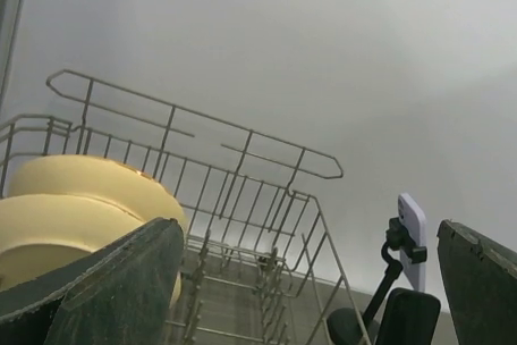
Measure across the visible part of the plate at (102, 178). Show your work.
Physical size ≈ 16.3 cm
Edge pixels: (18, 168), (179, 203)
Size in pixels = √((179 − 18)² + (203 − 168)²) = 165 px
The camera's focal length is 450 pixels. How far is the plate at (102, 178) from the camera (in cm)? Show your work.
Distance from the camera = focal length × physical size ÷ size in pixels = 450 × 16.3 ÷ 165 = 44.5 cm
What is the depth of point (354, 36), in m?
0.708
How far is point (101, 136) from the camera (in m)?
0.677
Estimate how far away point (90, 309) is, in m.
0.089
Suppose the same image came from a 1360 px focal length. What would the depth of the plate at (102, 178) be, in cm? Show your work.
Distance from the camera = focal length × physical size ÷ size in pixels = 1360 × 16.3 ÷ 165 = 134.4 cm
